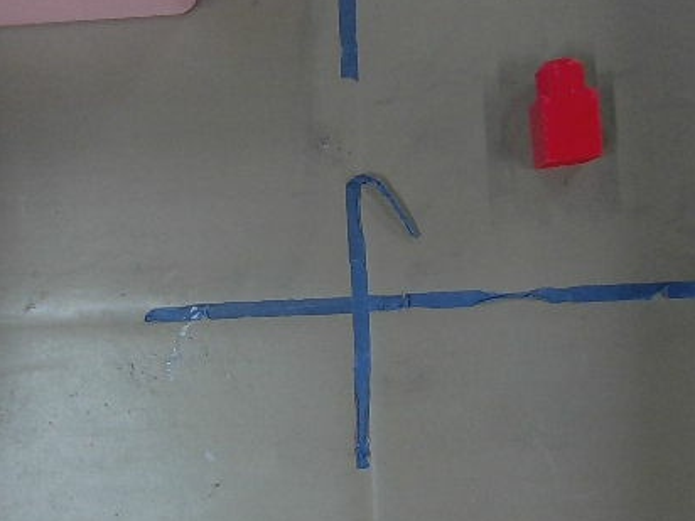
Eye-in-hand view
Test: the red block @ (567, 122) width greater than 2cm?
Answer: yes
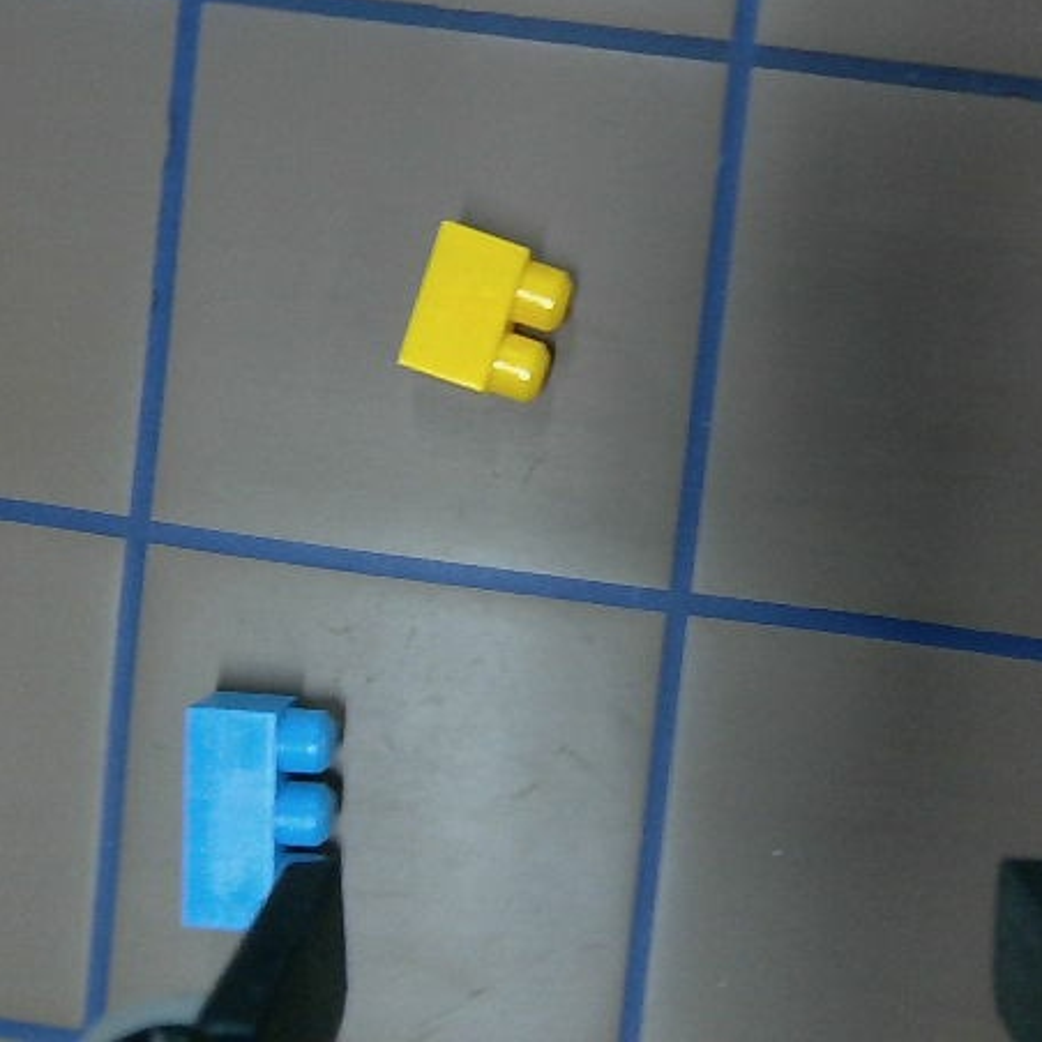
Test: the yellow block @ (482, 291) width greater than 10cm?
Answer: no
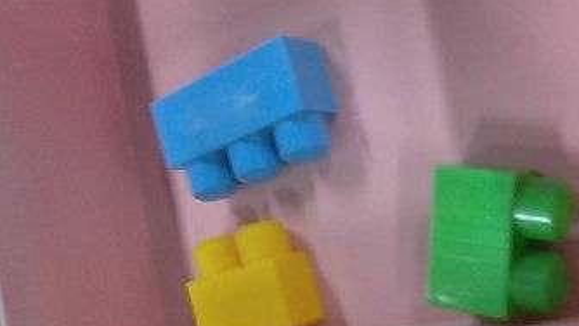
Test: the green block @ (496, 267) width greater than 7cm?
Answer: no
